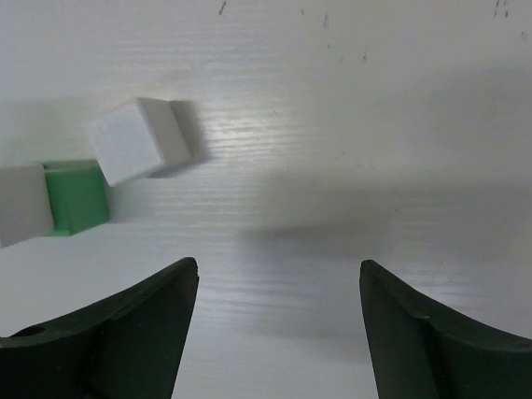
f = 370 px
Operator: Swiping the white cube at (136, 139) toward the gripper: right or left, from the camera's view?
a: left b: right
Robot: b
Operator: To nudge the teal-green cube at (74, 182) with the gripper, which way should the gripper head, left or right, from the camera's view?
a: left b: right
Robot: a
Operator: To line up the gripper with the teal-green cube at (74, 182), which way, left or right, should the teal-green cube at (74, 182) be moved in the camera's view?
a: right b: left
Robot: a
